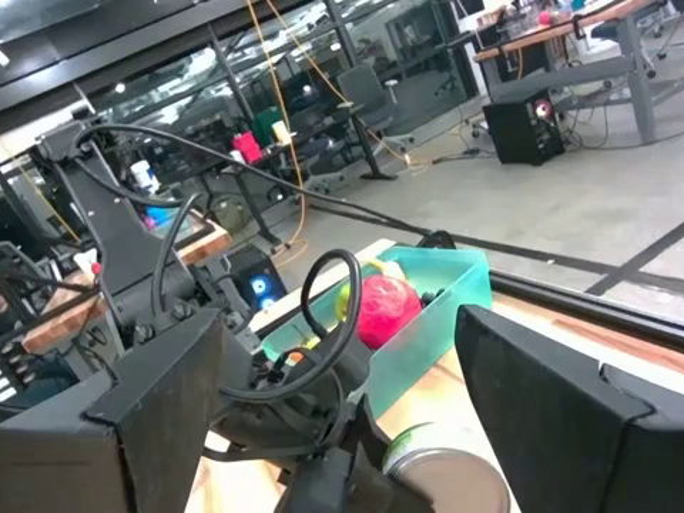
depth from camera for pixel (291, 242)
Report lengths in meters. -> 4.1
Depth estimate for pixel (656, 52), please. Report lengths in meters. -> 3.6
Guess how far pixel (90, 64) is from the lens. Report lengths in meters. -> 4.3
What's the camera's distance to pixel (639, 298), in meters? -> 1.8
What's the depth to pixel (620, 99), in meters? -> 3.1
